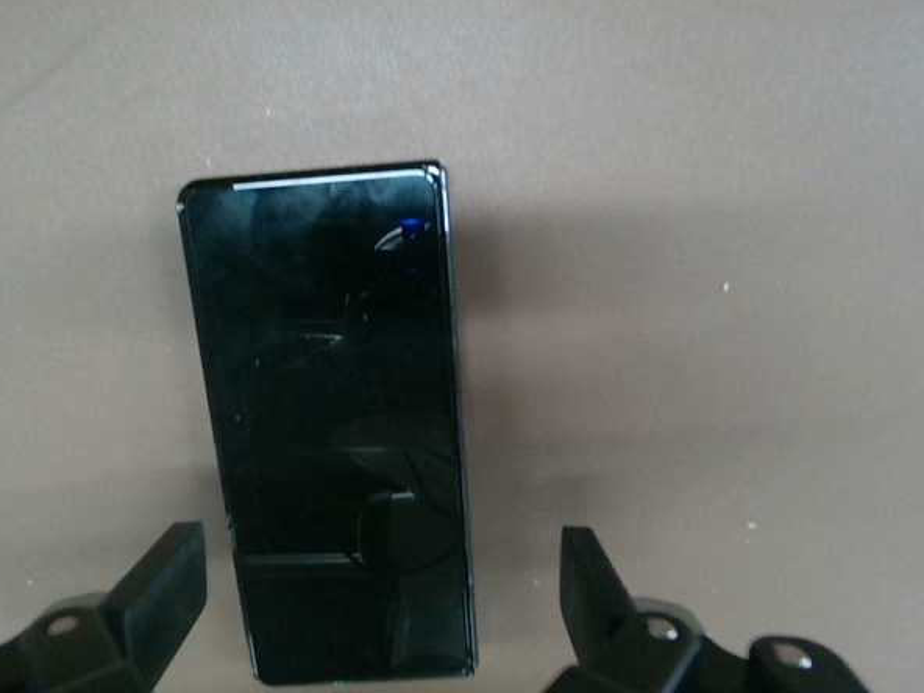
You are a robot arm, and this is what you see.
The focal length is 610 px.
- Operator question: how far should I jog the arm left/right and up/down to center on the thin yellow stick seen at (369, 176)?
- I can't find the thin yellow stick in this picture.
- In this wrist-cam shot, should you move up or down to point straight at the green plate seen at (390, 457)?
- This image doesn't seem to have a green plate in it.
